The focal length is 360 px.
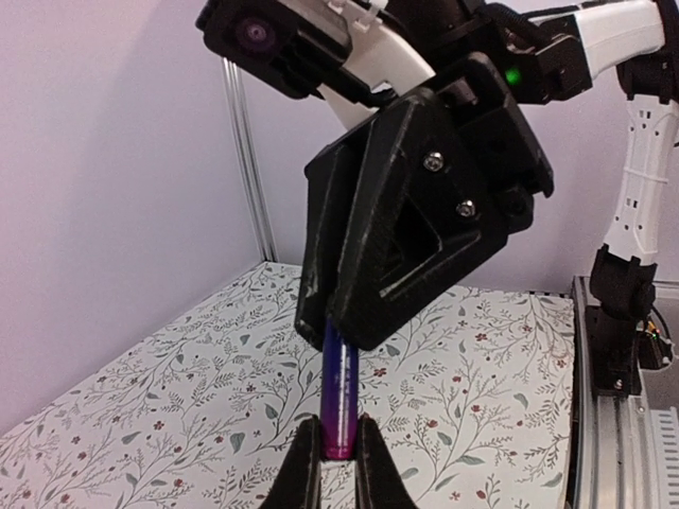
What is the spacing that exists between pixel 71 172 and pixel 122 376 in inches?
14.24

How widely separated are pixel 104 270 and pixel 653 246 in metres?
0.829

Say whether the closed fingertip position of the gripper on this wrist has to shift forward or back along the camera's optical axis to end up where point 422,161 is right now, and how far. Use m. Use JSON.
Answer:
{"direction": "forward", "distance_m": 0.019}

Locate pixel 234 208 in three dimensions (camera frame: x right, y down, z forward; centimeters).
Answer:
(-24.7, -10.0, 85.5)

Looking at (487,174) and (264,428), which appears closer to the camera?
(487,174)

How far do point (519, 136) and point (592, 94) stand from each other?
1.815ft

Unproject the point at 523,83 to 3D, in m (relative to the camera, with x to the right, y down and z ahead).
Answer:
(0.116, -0.103, 0.189)

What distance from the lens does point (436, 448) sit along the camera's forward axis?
33.8 cm

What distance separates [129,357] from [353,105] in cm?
62.8

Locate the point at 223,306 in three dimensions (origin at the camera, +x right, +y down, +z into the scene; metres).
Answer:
(-0.232, 0.118, 0.713)

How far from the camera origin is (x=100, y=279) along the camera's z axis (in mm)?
562

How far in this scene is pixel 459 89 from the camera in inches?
4.69

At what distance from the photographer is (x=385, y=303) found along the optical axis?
9.9 centimetres

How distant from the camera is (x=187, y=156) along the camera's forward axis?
71.6 cm

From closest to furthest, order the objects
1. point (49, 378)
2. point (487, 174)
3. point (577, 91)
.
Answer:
point (487, 174) → point (577, 91) → point (49, 378)

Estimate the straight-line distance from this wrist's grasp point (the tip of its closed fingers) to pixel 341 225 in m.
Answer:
0.064

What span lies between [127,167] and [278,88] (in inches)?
23.79

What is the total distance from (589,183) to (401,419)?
1.664ft

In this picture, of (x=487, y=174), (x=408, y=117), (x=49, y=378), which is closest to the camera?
(x=408, y=117)

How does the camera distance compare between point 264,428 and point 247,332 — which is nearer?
point 264,428

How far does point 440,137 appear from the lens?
11.3 cm

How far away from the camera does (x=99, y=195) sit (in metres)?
0.552

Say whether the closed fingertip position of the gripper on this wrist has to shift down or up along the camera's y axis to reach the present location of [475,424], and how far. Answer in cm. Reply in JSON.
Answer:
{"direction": "down", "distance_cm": 14.6}

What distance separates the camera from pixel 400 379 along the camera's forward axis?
0.452 metres

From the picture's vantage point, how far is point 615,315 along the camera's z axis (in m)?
0.359

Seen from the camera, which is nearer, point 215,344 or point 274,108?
point 215,344

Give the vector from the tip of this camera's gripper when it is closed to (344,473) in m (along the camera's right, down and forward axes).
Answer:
(0.008, 0.181, 0.234)
